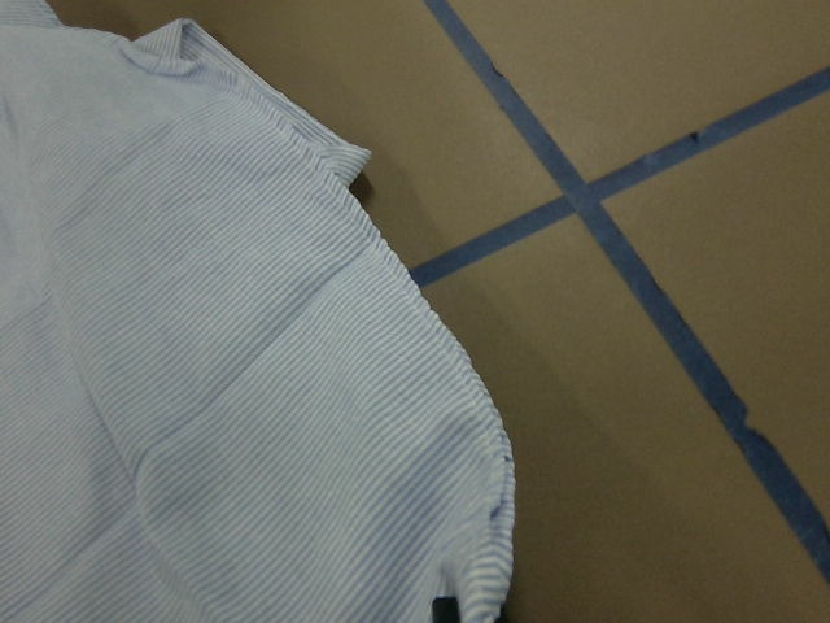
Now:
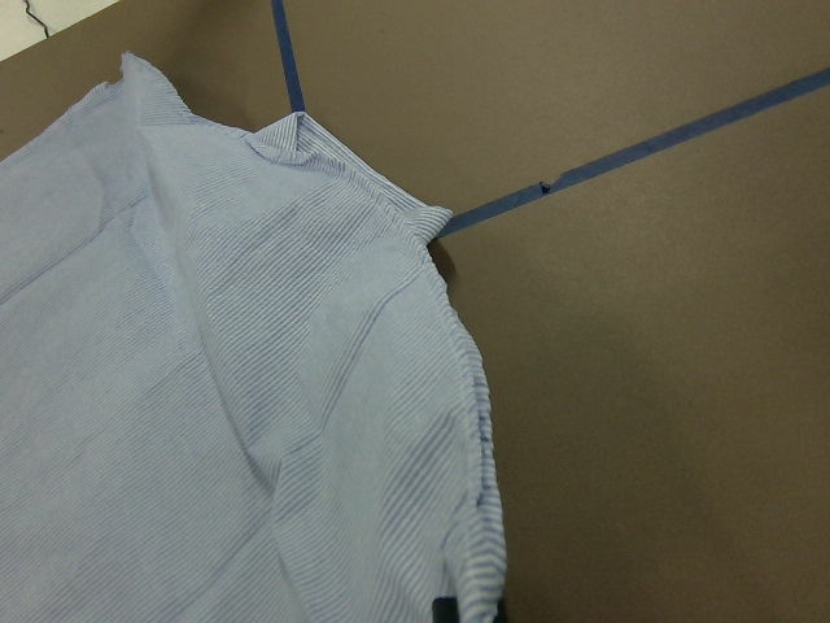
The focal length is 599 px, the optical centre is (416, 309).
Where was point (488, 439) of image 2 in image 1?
moved
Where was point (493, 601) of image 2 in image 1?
moved
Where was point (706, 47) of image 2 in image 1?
out of view
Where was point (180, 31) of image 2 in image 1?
out of view
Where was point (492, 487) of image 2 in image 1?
moved
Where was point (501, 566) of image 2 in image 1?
moved
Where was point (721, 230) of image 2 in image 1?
out of view
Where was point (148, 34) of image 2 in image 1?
out of view
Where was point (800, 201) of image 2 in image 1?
out of view
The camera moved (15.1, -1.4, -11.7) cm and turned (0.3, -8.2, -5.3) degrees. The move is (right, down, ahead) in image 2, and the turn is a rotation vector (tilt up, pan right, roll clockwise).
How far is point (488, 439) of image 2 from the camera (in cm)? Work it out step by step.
Same point in image 1: it moved, so can't triangulate
Depth ≈ 18.0 cm
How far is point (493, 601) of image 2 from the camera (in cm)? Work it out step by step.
Same point in image 1: it moved, so can't triangulate
Depth ≈ 14.8 cm
